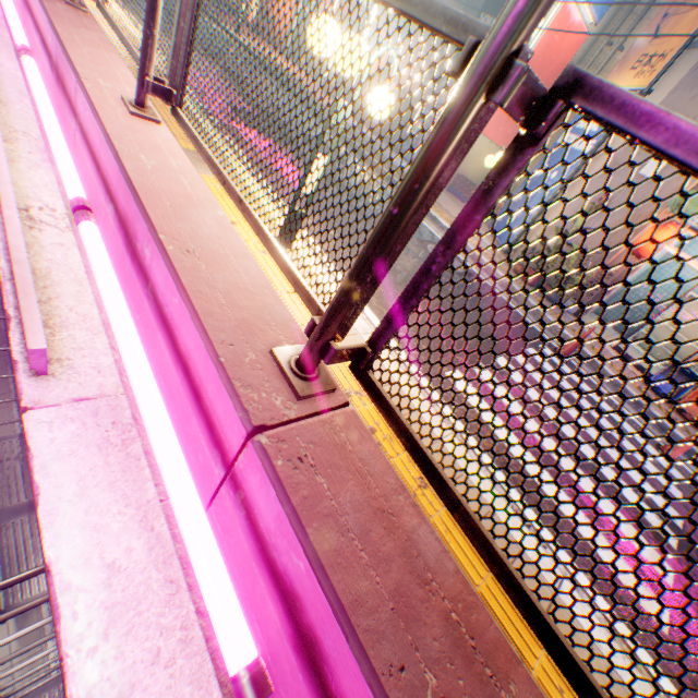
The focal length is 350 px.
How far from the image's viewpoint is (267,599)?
3.97ft

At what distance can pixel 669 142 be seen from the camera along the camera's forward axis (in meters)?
0.75

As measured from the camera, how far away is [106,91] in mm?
2541

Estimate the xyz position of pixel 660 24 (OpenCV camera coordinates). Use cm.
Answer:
(800, -834, 897)

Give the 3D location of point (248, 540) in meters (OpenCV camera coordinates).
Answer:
(-0.37, 0.70, 1.27)

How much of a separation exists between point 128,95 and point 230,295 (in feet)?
7.55

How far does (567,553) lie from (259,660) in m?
3.51

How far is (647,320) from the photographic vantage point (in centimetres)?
83

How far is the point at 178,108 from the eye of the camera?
8.33ft

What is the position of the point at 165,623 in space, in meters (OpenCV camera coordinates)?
(-0.70, 1.05, 1.33)

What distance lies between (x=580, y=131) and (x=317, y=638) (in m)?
13.4

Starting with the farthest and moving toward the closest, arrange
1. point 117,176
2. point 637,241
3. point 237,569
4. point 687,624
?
point 637,241
point 687,624
point 117,176
point 237,569

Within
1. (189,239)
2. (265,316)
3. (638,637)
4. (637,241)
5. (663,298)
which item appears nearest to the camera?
(265,316)

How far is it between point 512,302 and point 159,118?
798 cm

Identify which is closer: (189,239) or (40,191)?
(189,239)

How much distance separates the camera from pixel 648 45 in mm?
9023

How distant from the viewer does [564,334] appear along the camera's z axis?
26.5ft

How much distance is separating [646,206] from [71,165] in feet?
35.9

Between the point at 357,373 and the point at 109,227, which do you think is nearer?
the point at 357,373

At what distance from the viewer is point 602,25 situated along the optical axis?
13016 mm

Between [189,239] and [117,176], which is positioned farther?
[117,176]

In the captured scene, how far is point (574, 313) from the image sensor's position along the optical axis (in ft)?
32.1

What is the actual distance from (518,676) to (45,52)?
5561 mm
